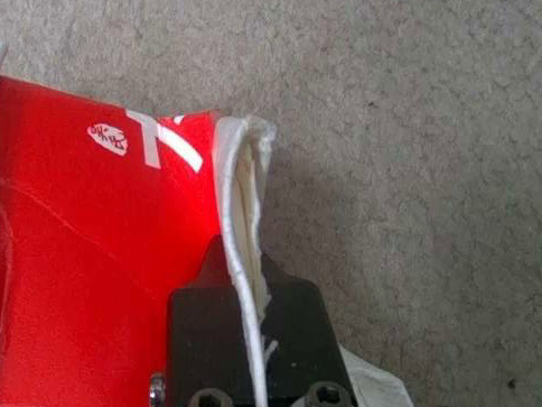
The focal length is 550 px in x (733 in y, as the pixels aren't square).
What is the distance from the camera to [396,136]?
153 mm

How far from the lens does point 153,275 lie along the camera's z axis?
0.471 feet

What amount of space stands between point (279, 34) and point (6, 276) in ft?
0.303

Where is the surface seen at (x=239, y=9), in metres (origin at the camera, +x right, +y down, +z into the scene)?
(-0.010, -0.043, 0.166)

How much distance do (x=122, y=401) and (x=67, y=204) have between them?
0.044 metres

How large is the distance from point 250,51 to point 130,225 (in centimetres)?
5.3

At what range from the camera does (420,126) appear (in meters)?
0.152

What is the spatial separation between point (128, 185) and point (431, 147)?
0.082m

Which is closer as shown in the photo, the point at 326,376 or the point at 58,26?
the point at 326,376

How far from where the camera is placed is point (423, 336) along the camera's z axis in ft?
0.470

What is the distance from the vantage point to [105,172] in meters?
0.149

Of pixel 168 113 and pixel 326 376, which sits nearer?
pixel 326 376

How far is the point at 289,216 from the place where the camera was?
155 millimetres

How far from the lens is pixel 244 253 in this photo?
12.8 cm

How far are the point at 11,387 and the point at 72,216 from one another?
37 mm

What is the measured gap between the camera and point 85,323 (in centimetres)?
13.5

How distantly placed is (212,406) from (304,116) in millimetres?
81

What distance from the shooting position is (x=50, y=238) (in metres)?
0.140

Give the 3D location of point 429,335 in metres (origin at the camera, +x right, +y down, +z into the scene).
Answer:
(0.039, 0.025, 0.143)

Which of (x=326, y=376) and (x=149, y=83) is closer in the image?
(x=326, y=376)

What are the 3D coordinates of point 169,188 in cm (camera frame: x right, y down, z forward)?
(-2.9, -0.3, 15.3)
